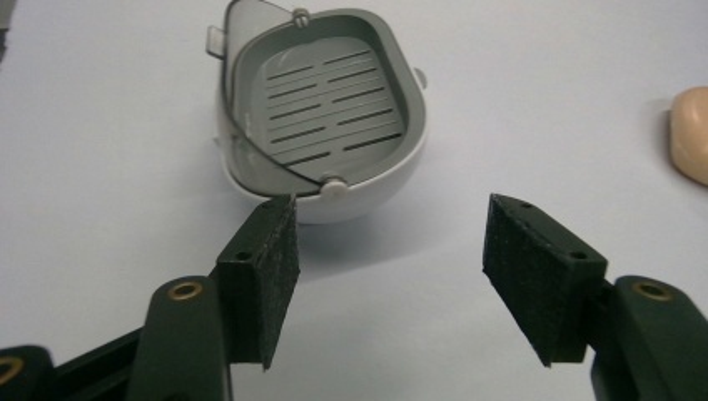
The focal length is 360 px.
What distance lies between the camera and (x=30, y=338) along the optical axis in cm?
13.2

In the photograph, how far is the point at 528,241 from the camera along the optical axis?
0.082m

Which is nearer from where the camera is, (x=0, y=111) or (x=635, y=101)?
(x=0, y=111)

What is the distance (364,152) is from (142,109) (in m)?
0.144

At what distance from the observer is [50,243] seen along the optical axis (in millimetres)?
155

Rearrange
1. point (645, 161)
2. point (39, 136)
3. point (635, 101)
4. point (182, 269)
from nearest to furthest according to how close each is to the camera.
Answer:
1. point (182, 269)
2. point (39, 136)
3. point (645, 161)
4. point (635, 101)

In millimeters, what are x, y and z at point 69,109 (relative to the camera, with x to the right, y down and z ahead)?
(-162, -52, 204)

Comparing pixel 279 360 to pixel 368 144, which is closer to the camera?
pixel 279 360

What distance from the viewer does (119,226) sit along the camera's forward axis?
16.2 centimetres

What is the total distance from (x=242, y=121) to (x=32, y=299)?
11.1 centimetres

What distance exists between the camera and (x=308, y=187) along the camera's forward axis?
5.21 inches

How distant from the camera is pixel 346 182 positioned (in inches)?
5.23

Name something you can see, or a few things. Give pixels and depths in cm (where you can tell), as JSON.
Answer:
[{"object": "dish", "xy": [329, 124], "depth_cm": 16.8}, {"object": "soap", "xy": [692, 134]}]

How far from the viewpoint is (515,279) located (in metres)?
0.088

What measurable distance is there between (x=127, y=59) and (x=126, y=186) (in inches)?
4.45

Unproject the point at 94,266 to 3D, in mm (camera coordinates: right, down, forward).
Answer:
(-108, 27, 150)

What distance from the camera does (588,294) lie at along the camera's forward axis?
0.070 metres

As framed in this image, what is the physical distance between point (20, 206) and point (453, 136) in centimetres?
22.5
